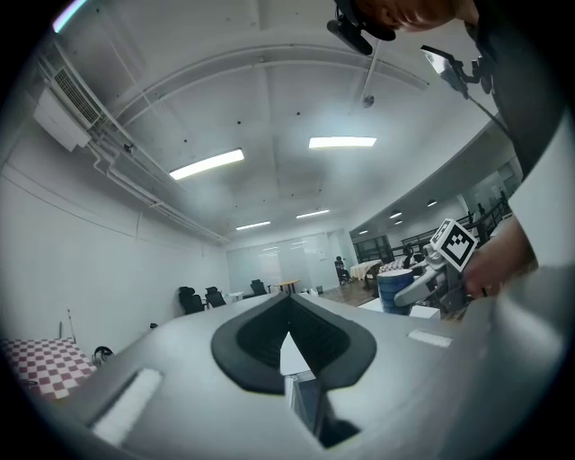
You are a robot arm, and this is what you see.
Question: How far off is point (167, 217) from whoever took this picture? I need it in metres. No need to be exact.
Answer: 2.89 metres

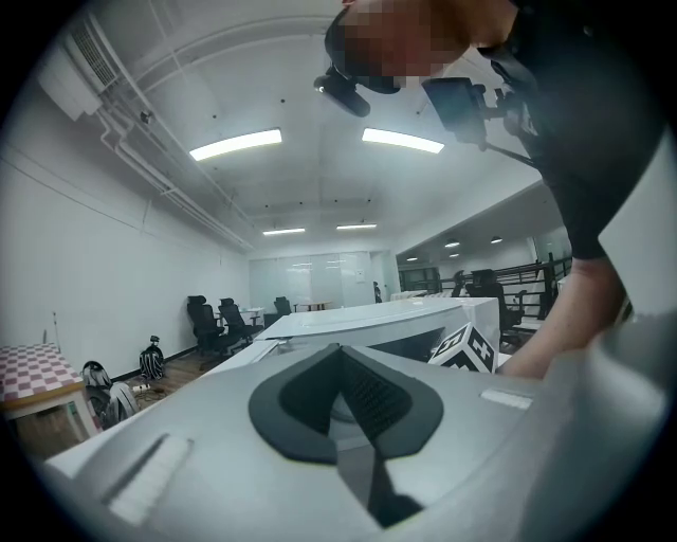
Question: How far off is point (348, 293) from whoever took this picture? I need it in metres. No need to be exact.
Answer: 5.91 metres

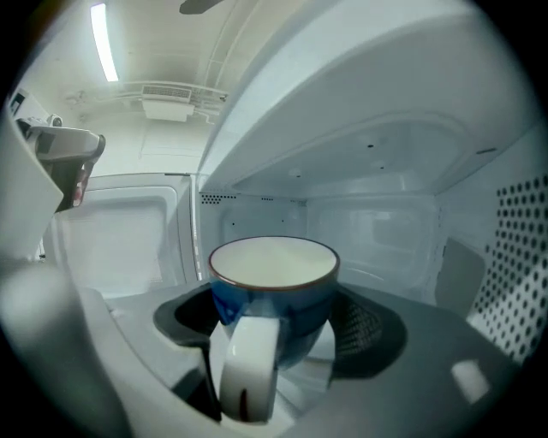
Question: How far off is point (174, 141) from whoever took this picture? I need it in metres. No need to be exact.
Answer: 2.14 metres

